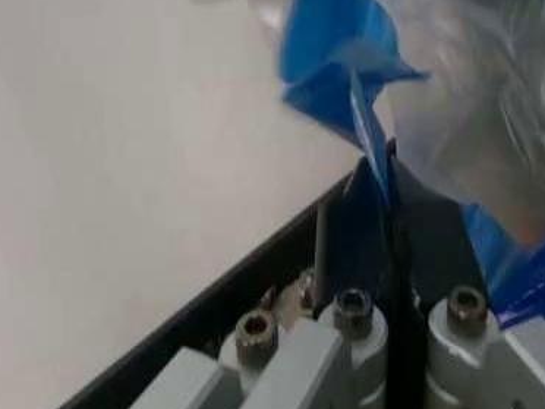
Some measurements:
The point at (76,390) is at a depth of 51 centimetres.
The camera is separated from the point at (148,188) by 45 centimetres.
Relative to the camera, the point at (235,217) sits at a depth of 48 centimetres.
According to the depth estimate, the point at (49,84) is 41 centimetres from the camera.
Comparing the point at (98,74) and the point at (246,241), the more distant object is the point at (246,241).
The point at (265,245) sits 49 centimetres from the camera.
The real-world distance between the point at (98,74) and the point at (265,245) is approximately 20 centimetres.
